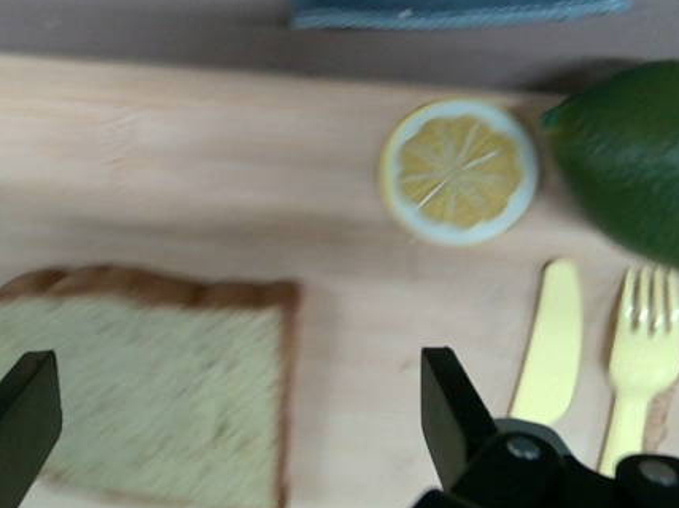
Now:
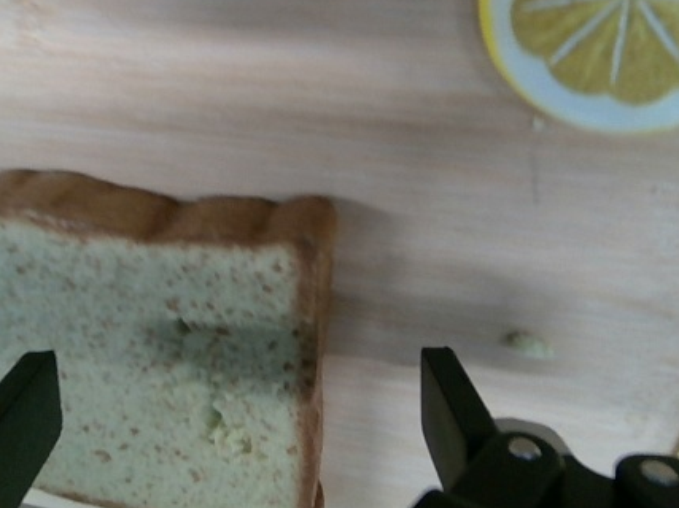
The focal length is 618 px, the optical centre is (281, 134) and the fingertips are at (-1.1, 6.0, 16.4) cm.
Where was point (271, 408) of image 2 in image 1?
[260, 416]
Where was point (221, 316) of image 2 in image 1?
[232, 356]
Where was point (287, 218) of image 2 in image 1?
[274, 292]
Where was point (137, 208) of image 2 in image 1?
[182, 288]
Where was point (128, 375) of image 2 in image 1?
[163, 401]
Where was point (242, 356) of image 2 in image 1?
[243, 381]
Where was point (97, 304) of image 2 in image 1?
[150, 351]
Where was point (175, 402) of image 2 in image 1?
[195, 417]
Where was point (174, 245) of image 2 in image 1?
[208, 310]
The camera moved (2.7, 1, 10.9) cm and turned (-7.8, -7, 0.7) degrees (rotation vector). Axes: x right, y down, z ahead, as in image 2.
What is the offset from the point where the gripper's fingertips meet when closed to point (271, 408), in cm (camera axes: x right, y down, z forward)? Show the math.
Match in image 1: (260, 416)
Lens distortion: small
Corrected for the turn = (260, 416) rotated by (7.8, 7, -0.7) degrees = (338, 320)
Shift in y = 320 − 408 = -88 px
Pixels from centre = 320 − 134 = 186 px
Depth = (focal length × move down − pixels from centre × move ahead) / shift = (618 × 1 − 186 × 10.9) / (-88) = (618 − 2027.4) / (-88) = -1409.4 / (-88) = 16.0 cm
Right of the camera = (x − centre x) × depth / focal length = (271 − 281) × 16.0 / 618 = -0.3 cm
Down from the camera = (y − centre y) × depth / focal length = (408 − 134) × 16.0 / 618 = 7.1 cm
Offset = (right, down, depth) − fingertips = (-0.3, 7.1, 16.0) − (-1.1, 6.0, 16.4) = (0.8, 1.1, -0.4) cm
Would closing now pinch that exact spot? maybe
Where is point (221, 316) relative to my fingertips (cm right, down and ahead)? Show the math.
Match in image 1: (232, 356)
Lens distortion: small
Corrected for the turn = (232, 356) rotated by (7.8, 7, -0.7) degrees = (310, 265)
Shift in x = 310 − 221 = 89 px
Pixels from centre = 310 − 281 = 29 px
Depth = (focal length × move right − pixels from centre × move ahead) / shift = (618 × 2.7 − 29 × 10.9) / 89 = (1668.6 − 316.1) / 89 = 1352.5 / 89 = 15.2 cm
Right of the camera = (x − centre x) × depth / focal length = (221 − 281) × 15.2 / 618 = -1.5 cm
Down from the camera = (y − centre y) × depth / focal length = (316 − 134) × 15.2 / 618 = 4.5 cm
Offset = (right, down, depth) − fingertips = (-1.5, 4.5, 15.2) − (-1.1, 6.0, 16.4) = (-0.4, -1.5, -1.2) cm
Would closing now pinch that exact spot? maybe
